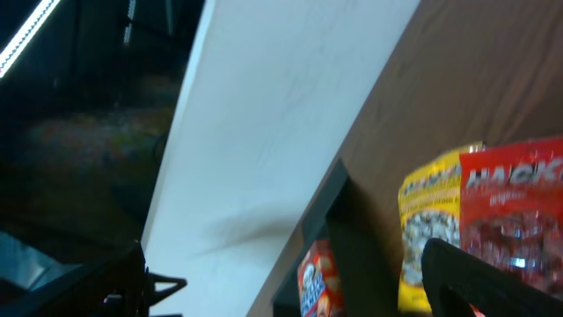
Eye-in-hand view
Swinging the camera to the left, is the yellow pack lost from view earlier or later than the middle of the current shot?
earlier

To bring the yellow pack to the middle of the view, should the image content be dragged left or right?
left

